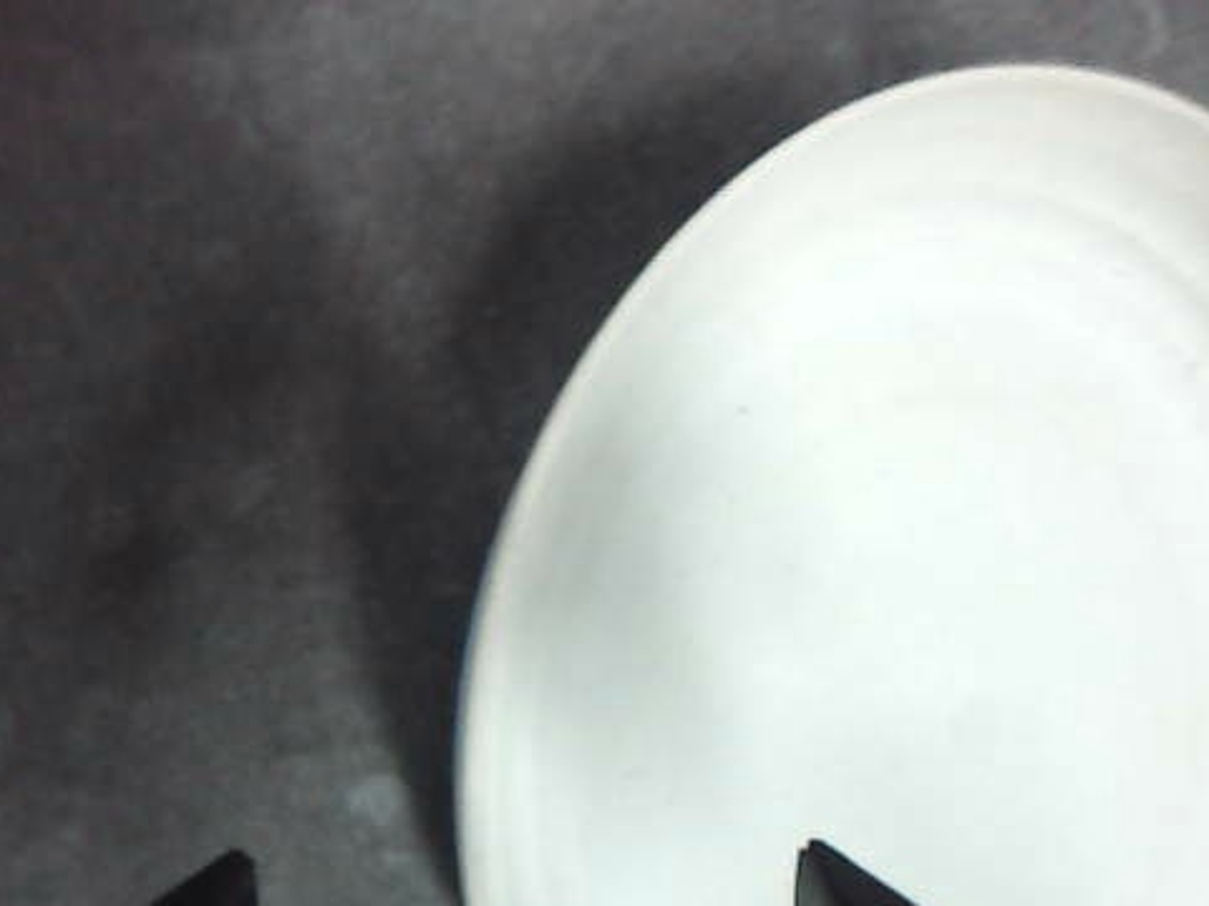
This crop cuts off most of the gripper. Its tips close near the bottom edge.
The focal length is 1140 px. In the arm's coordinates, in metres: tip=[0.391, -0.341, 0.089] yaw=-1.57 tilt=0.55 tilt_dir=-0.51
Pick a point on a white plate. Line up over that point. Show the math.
White plate: pixel (905, 547)
Where the gripper would land: (469, 852)
Offset right in the image ≈ 0.085 m
Offset up in the image ≈ 0.049 m
Image right, in the arm's axes = (cos(yaw), sin(yaw)) = (cos(-1.57), sin(-1.57)) = (0.001, -1.000)
Image up, in the arm's axes = (-sin(yaw), cos(yaw)) = (1.000, 0.001)
Move = offset right × image right + offset up × image up = 0.085 × (0.001, -1.000) + 0.049 × (1.000, 0.001) = (0.049, -0.085) m
New position = tip + move = (0.391, -0.341) + (0.049, -0.085) = (0.440, -0.426) m
Distance to move = √(0.049² + (-0.085)²) = 0.098 m
Lined up before moving (within 0.02 m)? 0.098 ≥ 0.02, so no
